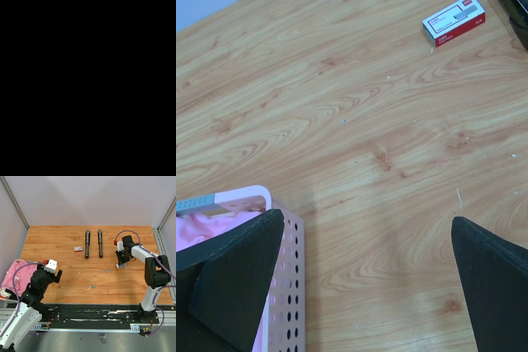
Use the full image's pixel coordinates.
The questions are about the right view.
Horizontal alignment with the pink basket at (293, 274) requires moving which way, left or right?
It's left for the pink basket at (293, 274).
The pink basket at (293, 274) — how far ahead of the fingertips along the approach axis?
Around 1.4 in forward.
